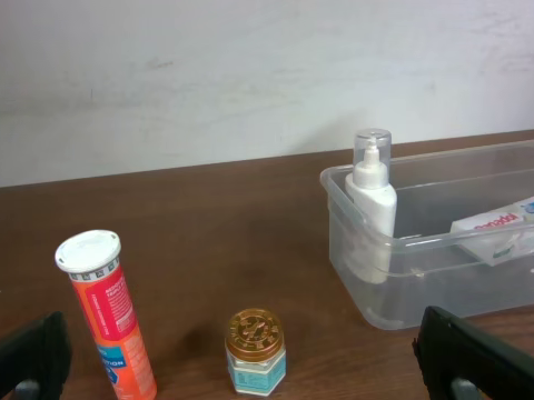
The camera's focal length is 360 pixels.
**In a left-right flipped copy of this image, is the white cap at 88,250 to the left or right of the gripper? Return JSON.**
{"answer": "right"}

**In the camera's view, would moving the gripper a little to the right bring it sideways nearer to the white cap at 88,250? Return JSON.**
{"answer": "no"}

